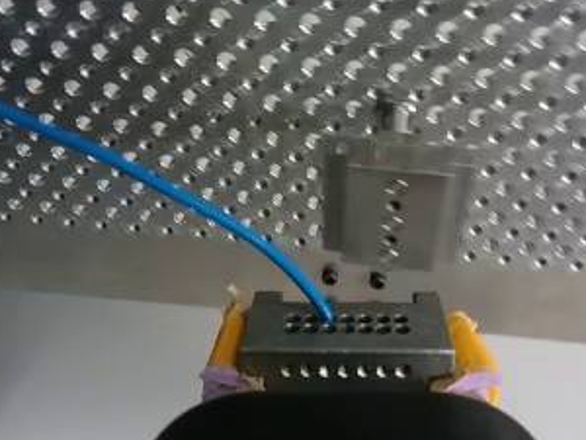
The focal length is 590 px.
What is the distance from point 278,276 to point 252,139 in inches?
3.96

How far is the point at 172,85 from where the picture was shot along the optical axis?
11.63 inches

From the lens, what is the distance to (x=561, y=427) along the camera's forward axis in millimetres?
766

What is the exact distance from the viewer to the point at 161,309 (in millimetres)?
948

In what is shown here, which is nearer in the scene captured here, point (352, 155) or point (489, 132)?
point (352, 155)

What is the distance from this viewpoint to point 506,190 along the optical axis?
0.993 feet

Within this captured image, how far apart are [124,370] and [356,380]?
0.817 meters

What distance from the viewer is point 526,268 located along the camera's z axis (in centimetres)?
33.2

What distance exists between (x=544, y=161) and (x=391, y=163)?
15.4cm

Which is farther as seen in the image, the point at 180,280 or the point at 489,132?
the point at 180,280

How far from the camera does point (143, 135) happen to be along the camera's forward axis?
1.044 ft

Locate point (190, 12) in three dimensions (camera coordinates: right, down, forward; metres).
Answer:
(-0.045, -0.092, 0.271)

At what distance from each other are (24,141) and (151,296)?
125 mm

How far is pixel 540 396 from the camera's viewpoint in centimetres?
79.9

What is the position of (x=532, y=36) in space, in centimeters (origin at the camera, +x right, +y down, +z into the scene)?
(10.3, -7.9, 25.0)

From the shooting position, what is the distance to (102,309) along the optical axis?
3.101 ft

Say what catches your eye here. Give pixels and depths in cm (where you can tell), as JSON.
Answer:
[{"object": "holder", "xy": [393, 216], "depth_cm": 17.8}, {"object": "cable", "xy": [120, 167]}, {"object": "connector", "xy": [344, 358], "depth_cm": 11.4}, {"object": "bench", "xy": [120, 87], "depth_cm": 30.2}]

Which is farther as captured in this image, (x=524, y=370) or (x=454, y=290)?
(x=524, y=370)
